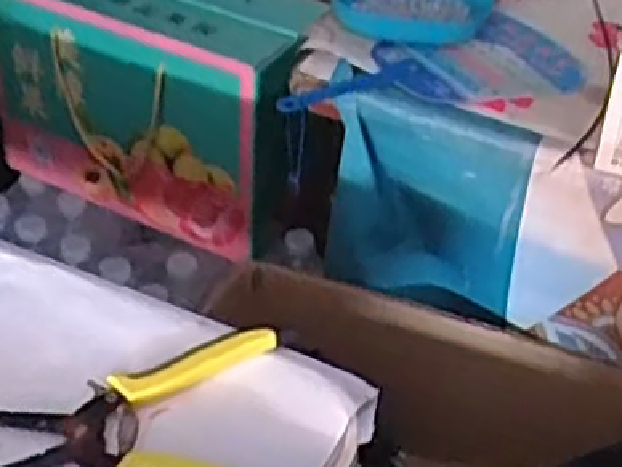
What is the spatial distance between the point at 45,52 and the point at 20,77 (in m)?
0.05

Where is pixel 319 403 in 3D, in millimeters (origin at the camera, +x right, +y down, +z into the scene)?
(5, 90, 529)

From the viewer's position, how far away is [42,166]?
1.10m

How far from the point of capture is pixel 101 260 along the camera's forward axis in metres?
1.05

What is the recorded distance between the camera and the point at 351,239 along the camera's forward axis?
851 millimetres

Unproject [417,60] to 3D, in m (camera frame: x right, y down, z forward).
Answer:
(0.084, -0.137, 0.772)

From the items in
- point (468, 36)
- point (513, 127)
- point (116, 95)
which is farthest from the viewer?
point (116, 95)

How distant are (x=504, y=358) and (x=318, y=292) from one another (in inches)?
6.60

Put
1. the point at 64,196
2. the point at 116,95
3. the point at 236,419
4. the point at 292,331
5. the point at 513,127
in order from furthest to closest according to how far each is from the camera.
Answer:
the point at 64,196 > the point at 116,95 > the point at 292,331 > the point at 513,127 > the point at 236,419

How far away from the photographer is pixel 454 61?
769 millimetres

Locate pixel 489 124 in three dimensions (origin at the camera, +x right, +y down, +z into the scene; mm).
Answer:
(132, -81, 720)

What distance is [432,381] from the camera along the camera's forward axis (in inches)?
34.05

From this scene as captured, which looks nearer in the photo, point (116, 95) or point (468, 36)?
point (468, 36)

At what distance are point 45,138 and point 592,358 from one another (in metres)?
0.62

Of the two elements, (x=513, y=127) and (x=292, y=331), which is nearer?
(x=513, y=127)

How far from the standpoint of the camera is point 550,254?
74.9cm

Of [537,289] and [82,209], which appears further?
[82,209]

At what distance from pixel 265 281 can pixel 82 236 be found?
290 mm

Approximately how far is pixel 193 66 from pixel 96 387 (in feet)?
1.50

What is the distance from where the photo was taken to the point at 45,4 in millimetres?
979

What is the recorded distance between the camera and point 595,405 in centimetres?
81.5

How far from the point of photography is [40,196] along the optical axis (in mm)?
1128

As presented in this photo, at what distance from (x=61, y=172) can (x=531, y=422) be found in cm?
57.3
